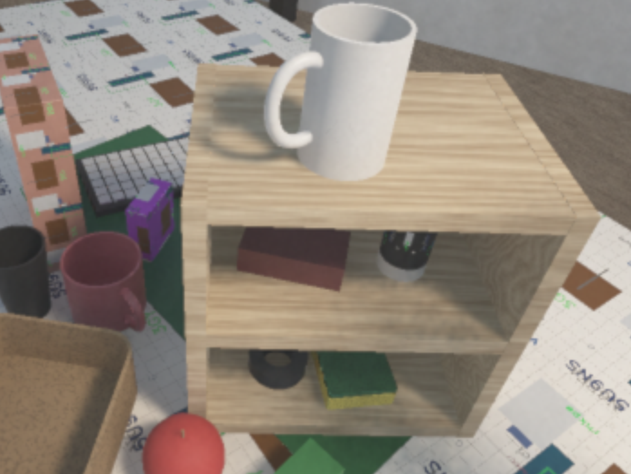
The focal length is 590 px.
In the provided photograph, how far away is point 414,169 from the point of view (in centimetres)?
44.2

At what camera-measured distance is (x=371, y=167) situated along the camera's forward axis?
0.422 meters

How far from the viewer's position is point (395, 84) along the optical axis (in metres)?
0.381

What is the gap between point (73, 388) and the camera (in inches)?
23.18

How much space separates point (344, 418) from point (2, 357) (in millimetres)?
365

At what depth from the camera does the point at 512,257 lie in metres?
0.508

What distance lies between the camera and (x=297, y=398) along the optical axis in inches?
23.66

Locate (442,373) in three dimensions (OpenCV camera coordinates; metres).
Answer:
(0.131, 0.143, 0.650)

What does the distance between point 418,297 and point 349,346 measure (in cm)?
8.1

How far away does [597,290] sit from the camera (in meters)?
0.804

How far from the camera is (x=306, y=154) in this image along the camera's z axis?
1.385 feet

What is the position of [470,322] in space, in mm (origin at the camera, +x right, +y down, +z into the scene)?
(130, 72, 523)

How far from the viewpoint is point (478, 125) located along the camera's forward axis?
0.498 meters

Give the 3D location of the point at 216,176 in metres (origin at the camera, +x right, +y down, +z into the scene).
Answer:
(-0.070, -0.043, 0.408)
